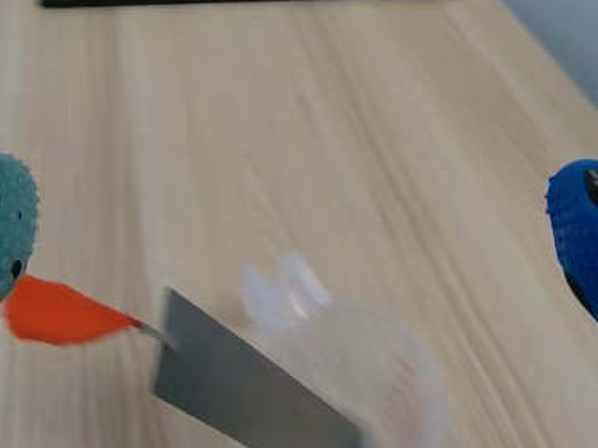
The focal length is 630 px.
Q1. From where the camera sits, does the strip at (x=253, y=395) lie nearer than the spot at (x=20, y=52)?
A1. yep

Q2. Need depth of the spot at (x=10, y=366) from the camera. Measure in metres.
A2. Estimated at 0.358 metres.

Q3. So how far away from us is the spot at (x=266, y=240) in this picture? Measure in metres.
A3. Roughly 0.424 metres from the viewpoint.

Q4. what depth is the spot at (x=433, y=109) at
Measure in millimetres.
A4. About 525 millimetres from the camera.

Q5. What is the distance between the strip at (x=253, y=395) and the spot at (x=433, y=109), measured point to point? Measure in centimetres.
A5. Roughly 33.0 centimetres in a straight line.

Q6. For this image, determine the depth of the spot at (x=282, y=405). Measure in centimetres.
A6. The spot at (x=282, y=405) sits about 29.2 centimetres away.

